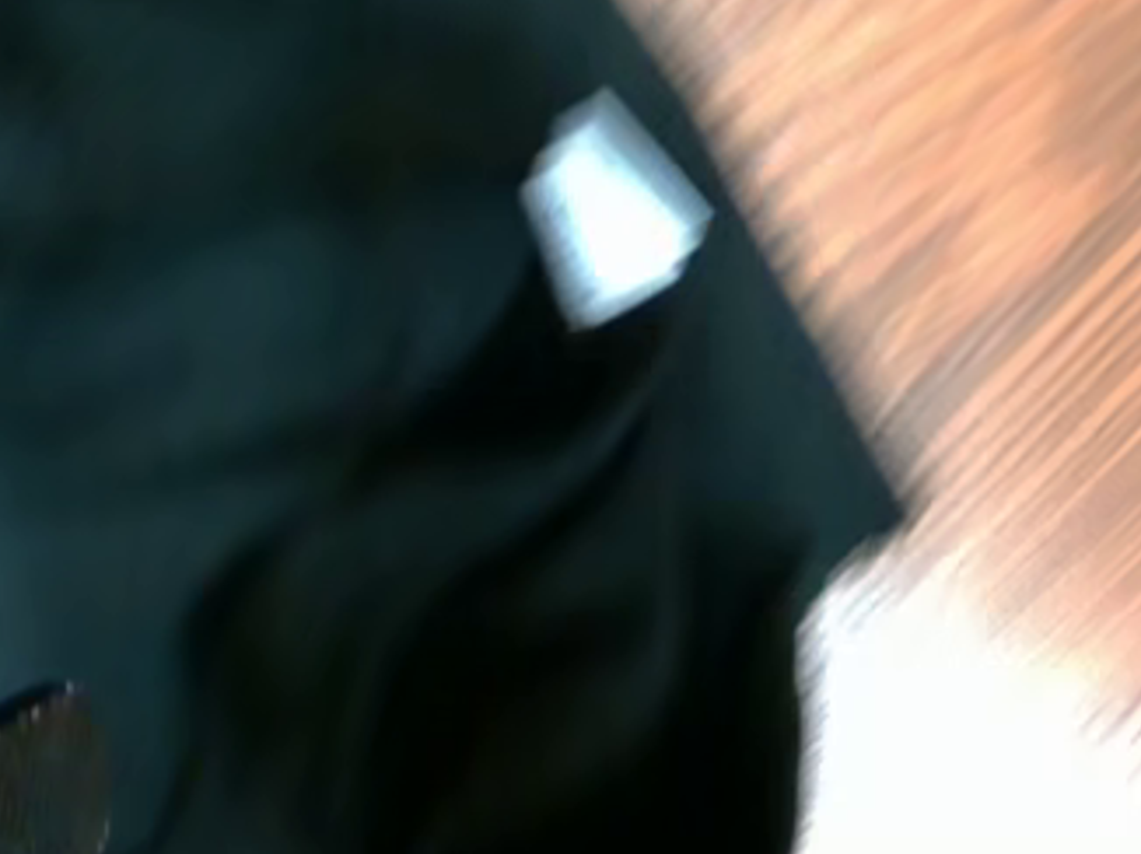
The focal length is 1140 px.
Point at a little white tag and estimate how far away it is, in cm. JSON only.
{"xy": [617, 208], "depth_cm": 21.7}
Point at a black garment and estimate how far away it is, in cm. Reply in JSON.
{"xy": [78, 26], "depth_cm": 19.7}
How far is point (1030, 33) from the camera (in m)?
0.23
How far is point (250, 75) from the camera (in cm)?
20.3
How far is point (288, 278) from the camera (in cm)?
20.9
